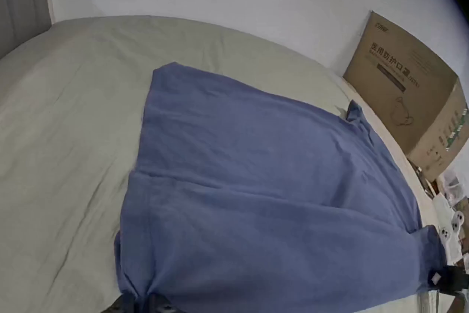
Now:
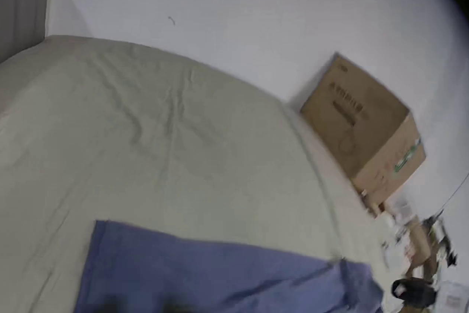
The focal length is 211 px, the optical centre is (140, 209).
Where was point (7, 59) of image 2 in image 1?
[10, 52]
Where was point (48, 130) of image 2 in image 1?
[46, 120]
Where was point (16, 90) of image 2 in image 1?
[14, 81]
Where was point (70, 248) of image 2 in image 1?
[72, 293]
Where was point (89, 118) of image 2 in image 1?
[100, 97]
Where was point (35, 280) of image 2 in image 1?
out of view
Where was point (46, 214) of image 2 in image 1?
[39, 241]
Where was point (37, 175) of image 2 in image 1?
[29, 184]
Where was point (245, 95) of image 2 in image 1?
[286, 59]
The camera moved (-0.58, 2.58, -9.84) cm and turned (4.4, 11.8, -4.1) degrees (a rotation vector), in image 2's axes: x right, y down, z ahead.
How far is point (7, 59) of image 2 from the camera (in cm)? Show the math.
Match in image 1: (10, 52)
Lens distortion: too large to triangulate
Depth by eye: about 49.2 cm
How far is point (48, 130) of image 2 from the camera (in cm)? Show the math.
Match in image 1: (46, 120)
Lens distortion: too large to triangulate
Depth by eye: about 32.2 cm
